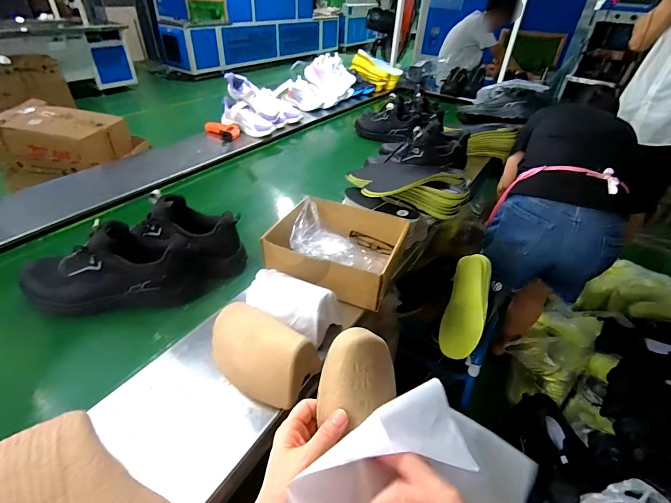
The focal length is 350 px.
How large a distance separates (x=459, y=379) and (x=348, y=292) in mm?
610

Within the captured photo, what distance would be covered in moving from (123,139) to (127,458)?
1.742 metres

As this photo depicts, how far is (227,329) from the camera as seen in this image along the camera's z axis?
22.19 inches

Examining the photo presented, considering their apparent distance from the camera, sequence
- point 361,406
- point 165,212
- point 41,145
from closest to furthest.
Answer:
point 361,406, point 165,212, point 41,145

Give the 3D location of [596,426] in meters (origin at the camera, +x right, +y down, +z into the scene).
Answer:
(0.845, 0.568, 1.120)

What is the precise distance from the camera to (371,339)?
39.2 centimetres

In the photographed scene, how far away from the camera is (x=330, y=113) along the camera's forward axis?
5.701 feet

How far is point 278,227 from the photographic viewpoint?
2.459 ft

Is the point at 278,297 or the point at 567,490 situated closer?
the point at 278,297

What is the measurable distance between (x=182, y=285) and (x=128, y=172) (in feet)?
2.572

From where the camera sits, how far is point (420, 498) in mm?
272

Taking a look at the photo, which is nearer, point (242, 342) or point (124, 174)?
point (242, 342)

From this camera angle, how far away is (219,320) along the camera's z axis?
0.578 m

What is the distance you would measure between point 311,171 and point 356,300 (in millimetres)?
1267

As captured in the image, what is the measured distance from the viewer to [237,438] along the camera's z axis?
1.829 ft

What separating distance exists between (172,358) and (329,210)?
464 mm

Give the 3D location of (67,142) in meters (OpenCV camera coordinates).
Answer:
(-1.184, -0.484, 1.541)

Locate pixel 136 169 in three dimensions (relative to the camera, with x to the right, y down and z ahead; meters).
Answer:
(-0.733, -0.304, 1.281)

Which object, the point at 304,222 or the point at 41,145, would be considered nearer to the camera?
the point at 304,222

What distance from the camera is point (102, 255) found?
0.652 metres

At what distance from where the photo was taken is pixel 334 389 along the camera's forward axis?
366 mm

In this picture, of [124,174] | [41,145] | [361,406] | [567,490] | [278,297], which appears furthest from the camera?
[41,145]

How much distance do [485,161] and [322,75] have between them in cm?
90.5
